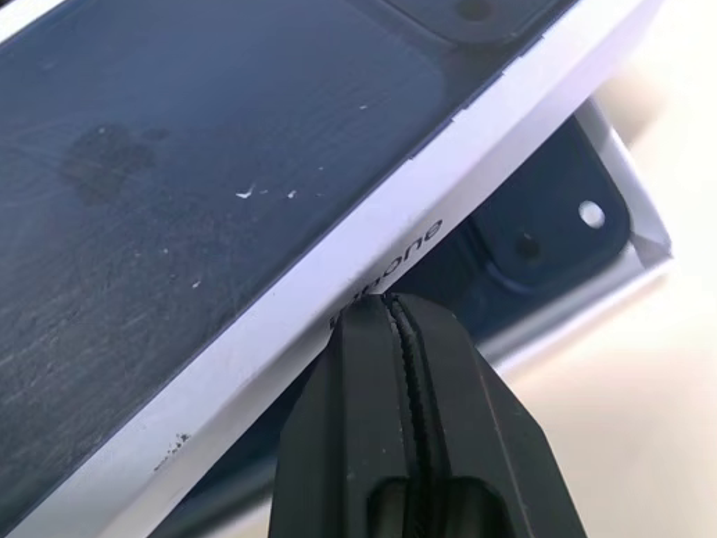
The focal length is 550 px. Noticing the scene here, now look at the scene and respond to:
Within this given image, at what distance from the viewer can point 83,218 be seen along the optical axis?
90 millimetres

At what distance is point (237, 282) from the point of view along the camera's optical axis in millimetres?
85

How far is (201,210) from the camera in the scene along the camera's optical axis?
9.0cm

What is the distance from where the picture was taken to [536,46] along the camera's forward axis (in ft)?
0.32

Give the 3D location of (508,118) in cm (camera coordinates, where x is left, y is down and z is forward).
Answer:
(-2.5, -2.6, 9.4)

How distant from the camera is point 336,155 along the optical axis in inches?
3.66

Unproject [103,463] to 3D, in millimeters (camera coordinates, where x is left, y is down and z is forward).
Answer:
(36, 27, 74)

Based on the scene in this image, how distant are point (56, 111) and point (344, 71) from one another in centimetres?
5.4

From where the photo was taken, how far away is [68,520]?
0.07 meters

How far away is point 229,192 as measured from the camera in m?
0.09

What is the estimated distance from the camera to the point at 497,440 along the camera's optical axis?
0.206 ft

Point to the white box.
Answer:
(644,212)

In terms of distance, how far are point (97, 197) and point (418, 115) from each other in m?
0.06

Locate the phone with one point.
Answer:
(555,200)

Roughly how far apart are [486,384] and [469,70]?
5.7 centimetres

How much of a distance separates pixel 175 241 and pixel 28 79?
0.05m
